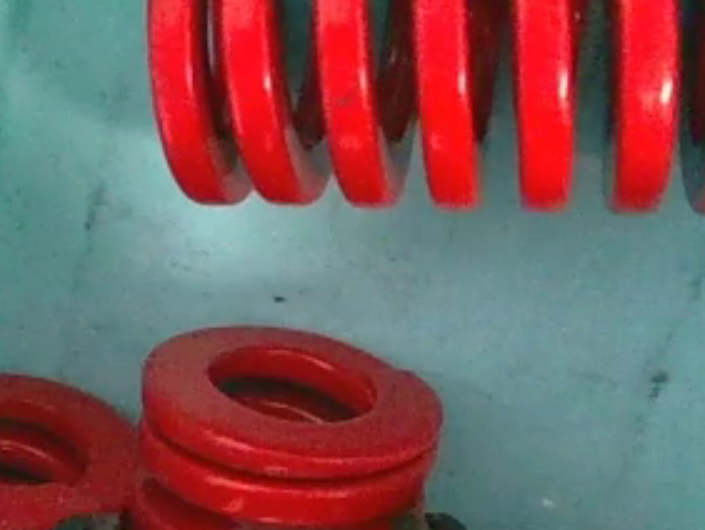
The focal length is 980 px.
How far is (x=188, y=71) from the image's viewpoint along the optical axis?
73mm

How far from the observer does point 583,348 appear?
109 millimetres

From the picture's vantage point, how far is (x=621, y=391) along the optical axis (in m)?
0.111

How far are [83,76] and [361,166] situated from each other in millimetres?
43

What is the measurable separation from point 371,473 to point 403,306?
0.90 inches

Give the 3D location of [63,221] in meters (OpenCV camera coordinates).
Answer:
(-0.033, -0.005, 0.110)

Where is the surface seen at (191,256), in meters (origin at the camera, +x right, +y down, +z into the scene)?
(-0.018, -0.001, 0.109)

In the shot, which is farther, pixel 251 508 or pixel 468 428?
pixel 468 428

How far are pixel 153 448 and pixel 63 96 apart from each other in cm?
4.2

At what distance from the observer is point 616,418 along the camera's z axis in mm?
112

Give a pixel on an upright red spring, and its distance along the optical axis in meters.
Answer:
(291, 443), 0.085 meters

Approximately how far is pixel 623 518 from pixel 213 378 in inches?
2.00

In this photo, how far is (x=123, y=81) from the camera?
0.344 ft

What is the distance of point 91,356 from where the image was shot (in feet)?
0.377

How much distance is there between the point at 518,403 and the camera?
0.365ft

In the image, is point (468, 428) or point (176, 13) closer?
point (176, 13)

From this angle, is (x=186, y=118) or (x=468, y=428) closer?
(x=186, y=118)

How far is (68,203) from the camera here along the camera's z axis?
0.110 m
